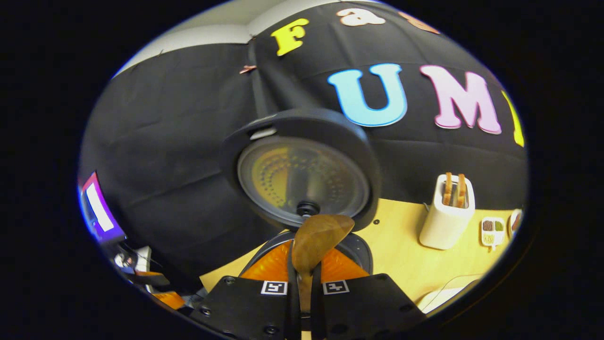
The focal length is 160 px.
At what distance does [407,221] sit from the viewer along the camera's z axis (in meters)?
0.429

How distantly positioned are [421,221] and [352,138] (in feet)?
1.675

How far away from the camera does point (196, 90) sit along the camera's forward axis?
652 mm

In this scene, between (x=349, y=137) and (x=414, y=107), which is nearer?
(x=349, y=137)

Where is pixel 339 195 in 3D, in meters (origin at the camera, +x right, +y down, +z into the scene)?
(0.053, 0.037, 0.217)

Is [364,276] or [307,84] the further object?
[307,84]

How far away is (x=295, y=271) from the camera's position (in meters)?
0.082

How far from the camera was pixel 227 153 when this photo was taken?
0.641 ft

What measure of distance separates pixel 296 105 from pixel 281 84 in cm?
16.0

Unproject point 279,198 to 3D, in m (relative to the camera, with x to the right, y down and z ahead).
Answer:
(-0.042, 0.050, 0.263)

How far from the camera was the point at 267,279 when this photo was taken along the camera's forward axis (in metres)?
0.070

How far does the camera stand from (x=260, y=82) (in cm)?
68.0

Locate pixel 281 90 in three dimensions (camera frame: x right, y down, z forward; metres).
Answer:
(-0.108, -0.474, 0.660)

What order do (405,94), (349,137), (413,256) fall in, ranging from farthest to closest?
(405,94), (413,256), (349,137)

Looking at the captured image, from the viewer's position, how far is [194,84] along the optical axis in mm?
623

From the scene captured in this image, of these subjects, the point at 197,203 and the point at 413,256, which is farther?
the point at 197,203

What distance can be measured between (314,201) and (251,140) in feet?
0.483

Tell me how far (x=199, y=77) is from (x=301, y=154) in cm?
108.1

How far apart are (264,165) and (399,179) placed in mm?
656

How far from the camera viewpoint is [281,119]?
14.1 centimetres

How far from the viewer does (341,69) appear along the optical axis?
504mm

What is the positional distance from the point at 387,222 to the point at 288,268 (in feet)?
1.683

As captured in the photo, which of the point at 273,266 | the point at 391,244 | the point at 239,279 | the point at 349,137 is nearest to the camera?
the point at 239,279
